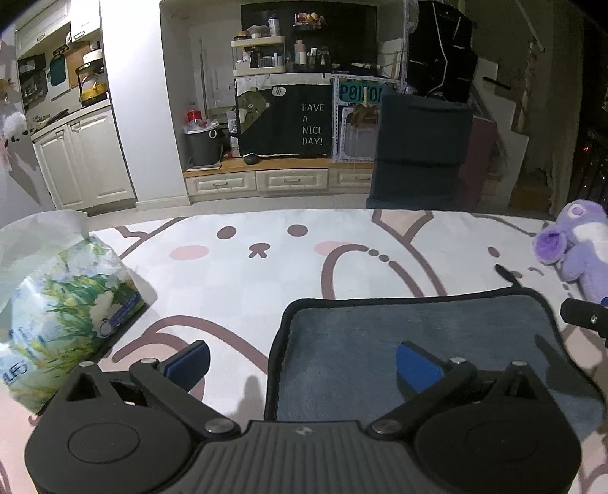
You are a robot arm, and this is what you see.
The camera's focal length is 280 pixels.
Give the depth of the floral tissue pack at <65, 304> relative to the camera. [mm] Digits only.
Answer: 168
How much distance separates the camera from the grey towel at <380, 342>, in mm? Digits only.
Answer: 215
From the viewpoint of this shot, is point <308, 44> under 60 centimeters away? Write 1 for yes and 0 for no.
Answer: 0
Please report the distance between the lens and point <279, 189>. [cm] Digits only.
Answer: 185.0
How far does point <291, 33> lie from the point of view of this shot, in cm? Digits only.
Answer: 126.8
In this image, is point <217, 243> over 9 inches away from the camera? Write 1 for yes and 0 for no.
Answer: 1
